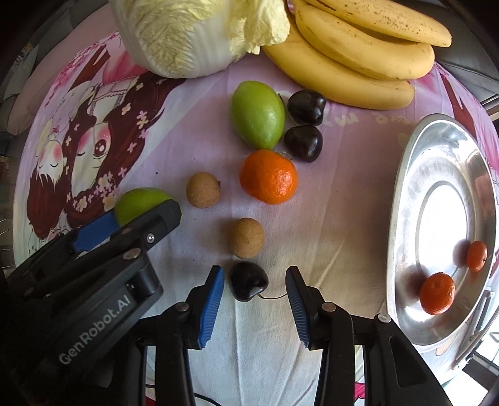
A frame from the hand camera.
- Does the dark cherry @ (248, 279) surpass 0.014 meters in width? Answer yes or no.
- yes
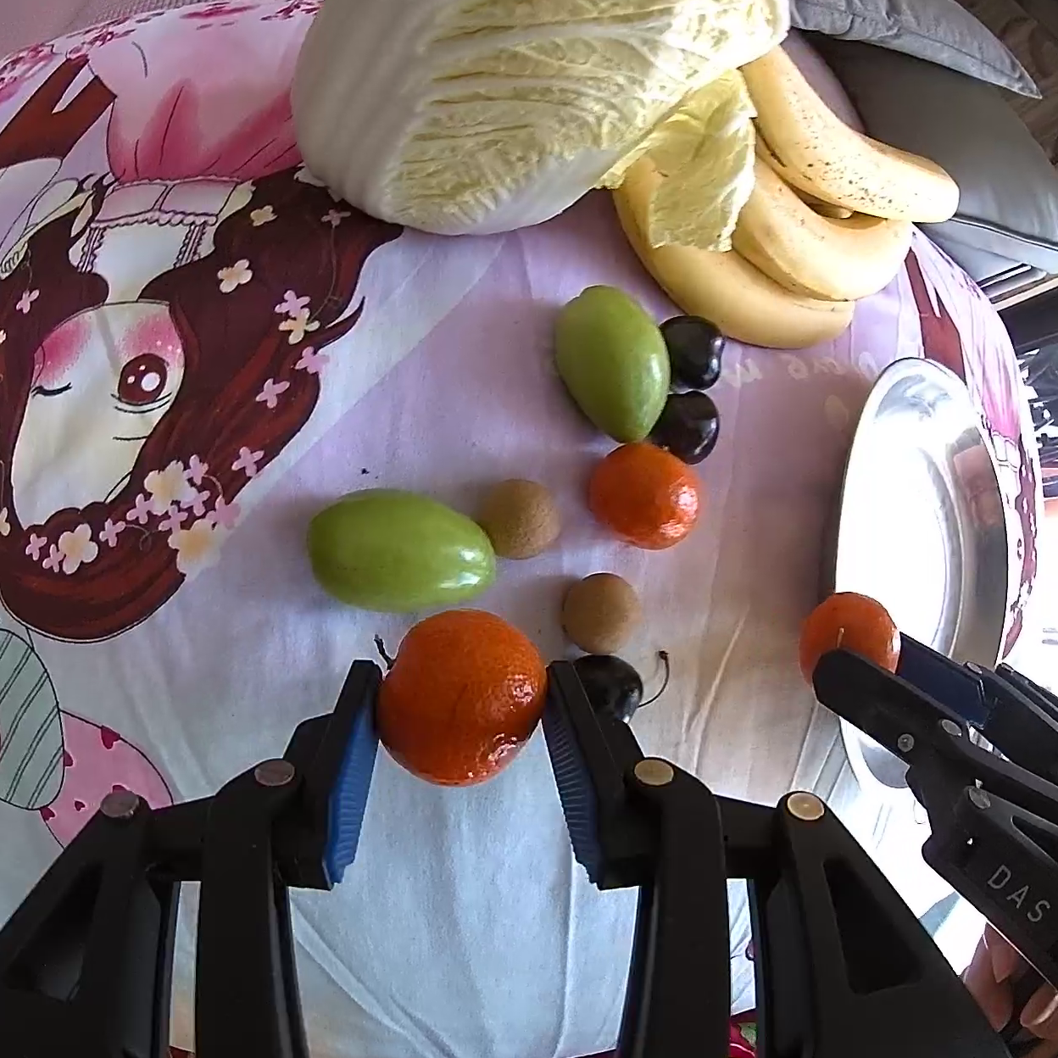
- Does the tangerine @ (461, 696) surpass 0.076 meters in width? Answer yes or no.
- no
